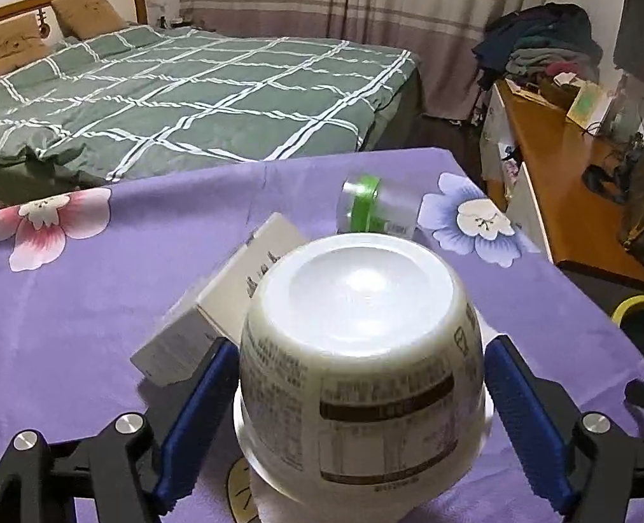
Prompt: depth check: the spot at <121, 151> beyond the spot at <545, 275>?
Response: Yes.

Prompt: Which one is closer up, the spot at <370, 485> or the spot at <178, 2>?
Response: The spot at <370, 485>.

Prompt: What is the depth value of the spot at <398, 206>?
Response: 33.1cm.

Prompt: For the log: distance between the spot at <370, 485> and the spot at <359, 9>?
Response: 309.5cm.

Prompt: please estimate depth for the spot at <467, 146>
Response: 246.3cm.

